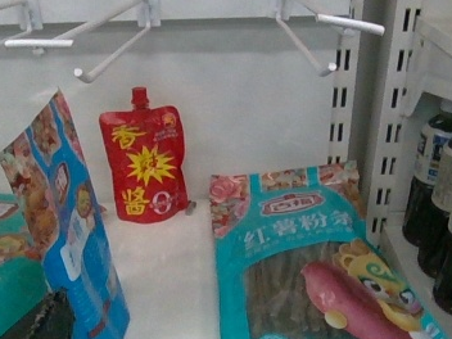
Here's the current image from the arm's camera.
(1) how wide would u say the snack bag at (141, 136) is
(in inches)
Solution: 3.7 inches
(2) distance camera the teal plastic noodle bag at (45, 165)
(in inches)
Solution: 15.6 inches
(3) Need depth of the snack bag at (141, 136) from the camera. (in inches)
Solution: 25.0 inches
